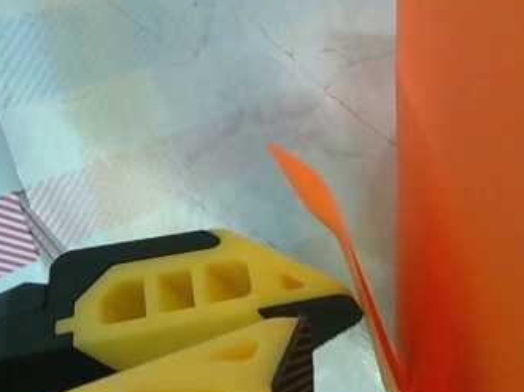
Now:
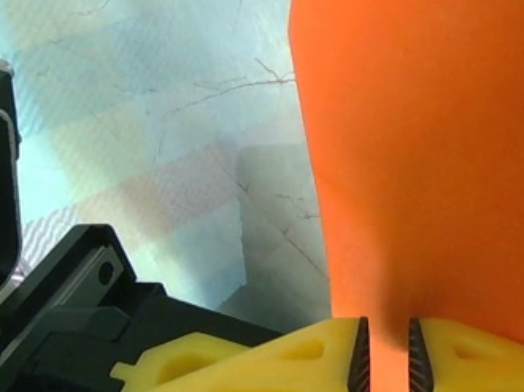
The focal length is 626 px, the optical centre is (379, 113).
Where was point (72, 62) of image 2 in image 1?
out of view
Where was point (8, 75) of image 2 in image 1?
moved
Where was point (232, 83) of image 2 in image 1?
out of view
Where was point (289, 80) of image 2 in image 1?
out of view
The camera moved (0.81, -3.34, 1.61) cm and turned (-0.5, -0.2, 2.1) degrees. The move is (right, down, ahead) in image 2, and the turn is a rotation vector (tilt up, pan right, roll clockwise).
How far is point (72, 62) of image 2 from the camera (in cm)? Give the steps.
Match in image 1: out of view, so can't triangulate
Depth: about 21.6 cm
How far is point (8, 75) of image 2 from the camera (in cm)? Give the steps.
Match in image 1: it moved, so can't triangulate
Depth: about 11.5 cm
